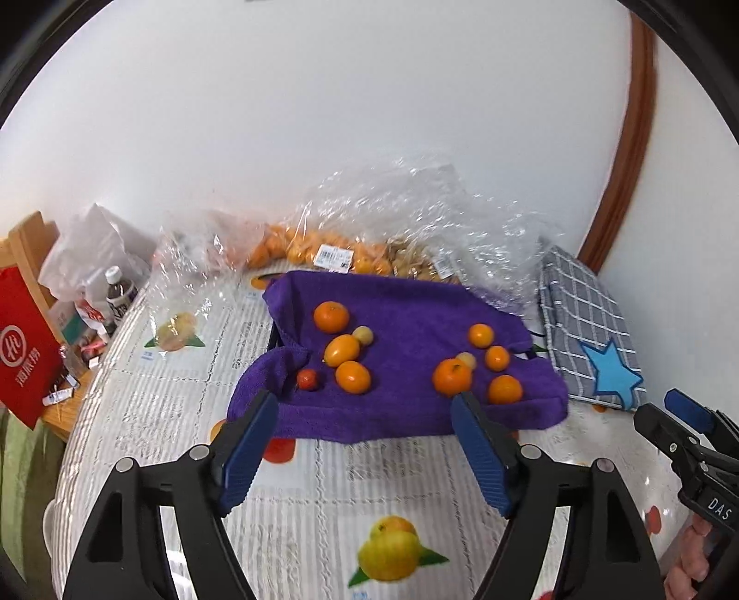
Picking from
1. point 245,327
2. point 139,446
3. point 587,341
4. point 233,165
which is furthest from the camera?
point 233,165

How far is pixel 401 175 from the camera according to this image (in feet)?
1.43

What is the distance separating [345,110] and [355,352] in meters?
0.39

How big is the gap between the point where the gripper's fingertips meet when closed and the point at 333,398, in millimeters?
161

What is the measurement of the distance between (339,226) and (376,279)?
0.12 meters

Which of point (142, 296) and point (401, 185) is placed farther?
point (401, 185)

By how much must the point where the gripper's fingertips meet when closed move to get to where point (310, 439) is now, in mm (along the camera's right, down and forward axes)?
(-52, 78, 119)

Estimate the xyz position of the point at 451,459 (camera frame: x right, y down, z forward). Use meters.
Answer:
(0.087, 0.139, 0.251)

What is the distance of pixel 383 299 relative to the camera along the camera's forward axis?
399 mm

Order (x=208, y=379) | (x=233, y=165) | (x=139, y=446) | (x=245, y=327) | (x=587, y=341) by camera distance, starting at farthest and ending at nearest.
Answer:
(x=233, y=165), (x=587, y=341), (x=245, y=327), (x=208, y=379), (x=139, y=446)

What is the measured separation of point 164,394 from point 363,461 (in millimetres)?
224

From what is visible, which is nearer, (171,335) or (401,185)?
(171,335)

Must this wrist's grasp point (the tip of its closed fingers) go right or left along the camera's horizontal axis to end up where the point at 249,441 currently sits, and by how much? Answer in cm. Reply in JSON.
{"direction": "left", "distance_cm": 3.9}

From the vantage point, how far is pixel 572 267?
44.9cm

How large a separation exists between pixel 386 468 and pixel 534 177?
59.7cm

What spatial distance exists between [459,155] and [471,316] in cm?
30.2

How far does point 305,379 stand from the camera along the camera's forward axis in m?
0.27

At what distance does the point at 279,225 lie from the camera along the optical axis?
45.6 centimetres

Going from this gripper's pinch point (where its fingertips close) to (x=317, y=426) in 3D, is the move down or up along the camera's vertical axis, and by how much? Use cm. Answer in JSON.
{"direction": "down", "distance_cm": 6.0}

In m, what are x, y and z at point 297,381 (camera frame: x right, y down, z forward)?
(-0.071, 0.065, 0.287)

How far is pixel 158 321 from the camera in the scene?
0.935 ft

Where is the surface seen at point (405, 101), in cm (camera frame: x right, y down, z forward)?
(6.7, -36.7, 37.0)

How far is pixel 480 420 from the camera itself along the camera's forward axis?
89 mm

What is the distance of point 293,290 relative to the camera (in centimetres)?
36.0

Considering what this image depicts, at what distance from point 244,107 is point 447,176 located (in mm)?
378

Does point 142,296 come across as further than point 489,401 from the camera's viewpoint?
Yes

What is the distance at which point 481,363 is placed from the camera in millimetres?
339
